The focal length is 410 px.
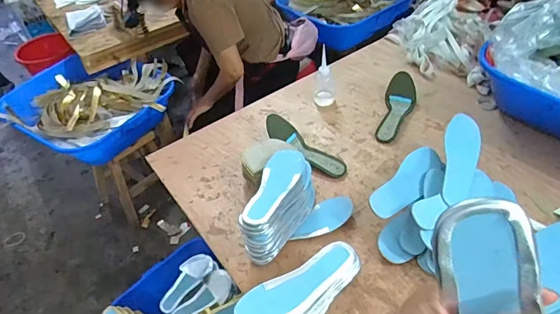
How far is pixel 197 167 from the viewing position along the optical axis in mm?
1109

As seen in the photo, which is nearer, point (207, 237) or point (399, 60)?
point (207, 237)

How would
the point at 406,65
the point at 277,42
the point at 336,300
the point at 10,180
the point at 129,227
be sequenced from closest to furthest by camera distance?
the point at 336,300 < the point at 406,65 < the point at 277,42 < the point at 129,227 < the point at 10,180

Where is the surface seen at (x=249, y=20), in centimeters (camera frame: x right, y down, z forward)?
(-11.1, -49.4, 147.2)

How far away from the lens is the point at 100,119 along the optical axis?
1507 millimetres

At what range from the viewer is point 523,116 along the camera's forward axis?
3.578 ft

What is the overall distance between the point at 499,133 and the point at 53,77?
5.588ft

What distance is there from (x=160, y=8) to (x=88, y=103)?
49.9 cm

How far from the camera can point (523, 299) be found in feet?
0.908

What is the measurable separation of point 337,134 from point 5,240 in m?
1.671

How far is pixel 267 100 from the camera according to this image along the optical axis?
1.302m

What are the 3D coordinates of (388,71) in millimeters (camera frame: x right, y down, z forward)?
(358, -281, 1341)

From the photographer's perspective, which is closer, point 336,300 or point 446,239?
point 446,239

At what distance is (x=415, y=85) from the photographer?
123.9 cm

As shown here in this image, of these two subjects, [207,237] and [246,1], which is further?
[246,1]

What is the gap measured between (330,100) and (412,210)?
0.514m

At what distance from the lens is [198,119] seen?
1589mm

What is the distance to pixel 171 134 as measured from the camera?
208.0 cm

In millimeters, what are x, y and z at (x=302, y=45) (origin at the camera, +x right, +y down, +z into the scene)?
(90, -440, 1606)

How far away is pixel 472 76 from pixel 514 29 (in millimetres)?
247

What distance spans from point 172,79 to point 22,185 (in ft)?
3.772

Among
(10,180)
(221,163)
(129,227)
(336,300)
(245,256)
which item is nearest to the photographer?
(336,300)

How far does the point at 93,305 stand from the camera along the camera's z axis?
161.3 centimetres
